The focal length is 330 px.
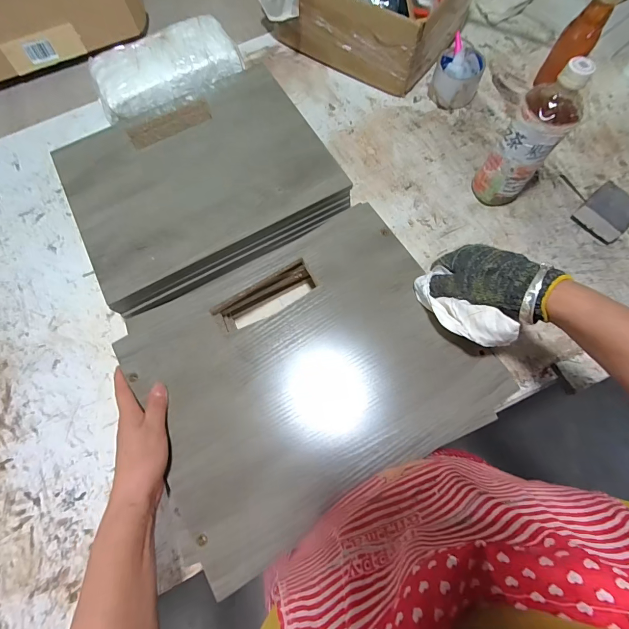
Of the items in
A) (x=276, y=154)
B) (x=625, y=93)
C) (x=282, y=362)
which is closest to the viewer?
(x=282, y=362)

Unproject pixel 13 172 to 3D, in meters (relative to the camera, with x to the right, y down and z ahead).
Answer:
(-0.556, -0.262, 0.607)

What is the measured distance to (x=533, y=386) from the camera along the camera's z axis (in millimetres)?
463

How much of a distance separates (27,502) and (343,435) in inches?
16.96

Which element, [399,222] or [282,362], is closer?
[282,362]

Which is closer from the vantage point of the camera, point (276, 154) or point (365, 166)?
point (276, 154)

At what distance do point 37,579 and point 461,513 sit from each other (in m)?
0.516

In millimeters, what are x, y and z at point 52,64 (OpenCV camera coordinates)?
(-541, -518, 679)

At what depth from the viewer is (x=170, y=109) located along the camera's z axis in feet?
1.812

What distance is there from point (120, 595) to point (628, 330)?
484 millimetres

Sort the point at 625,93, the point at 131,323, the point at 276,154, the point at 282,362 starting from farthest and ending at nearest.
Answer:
the point at 625,93
the point at 276,154
the point at 131,323
the point at 282,362

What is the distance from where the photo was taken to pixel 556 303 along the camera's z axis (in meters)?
0.311

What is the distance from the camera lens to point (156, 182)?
49.1 centimetres

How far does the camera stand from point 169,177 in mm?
492

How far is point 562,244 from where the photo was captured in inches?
20.64

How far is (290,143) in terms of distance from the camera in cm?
51.1

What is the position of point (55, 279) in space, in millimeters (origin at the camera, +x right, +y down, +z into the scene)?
(-423, -57, 535)

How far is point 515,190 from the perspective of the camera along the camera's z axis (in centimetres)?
51.1

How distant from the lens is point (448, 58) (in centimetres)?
59.9

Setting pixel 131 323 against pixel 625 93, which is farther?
pixel 625 93

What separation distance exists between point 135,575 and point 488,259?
0.451 meters

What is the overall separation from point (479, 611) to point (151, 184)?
1.883 ft

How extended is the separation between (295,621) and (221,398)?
0.232 m
